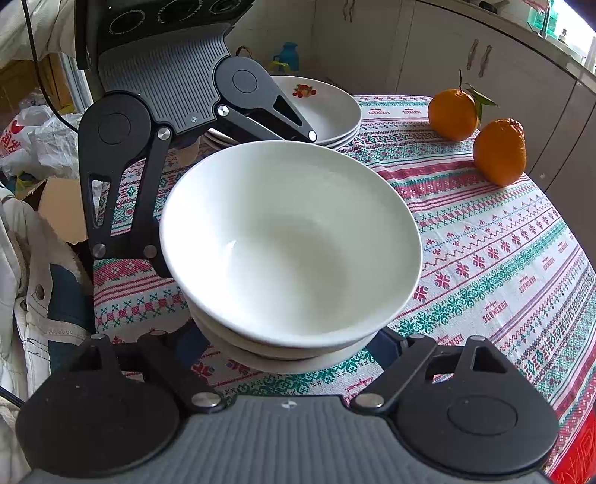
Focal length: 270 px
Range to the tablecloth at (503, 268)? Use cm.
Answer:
Roughly 21.6 centimeters
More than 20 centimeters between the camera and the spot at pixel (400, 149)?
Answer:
Yes
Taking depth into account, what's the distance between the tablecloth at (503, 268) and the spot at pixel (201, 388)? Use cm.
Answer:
Roughly 28.4 centimeters
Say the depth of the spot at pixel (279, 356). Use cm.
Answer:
Roughly 8.8 centimeters
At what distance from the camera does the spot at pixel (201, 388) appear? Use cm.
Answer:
Roughly 6.1 centimeters
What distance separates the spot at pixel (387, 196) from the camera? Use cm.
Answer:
Roughly 12.5 centimeters
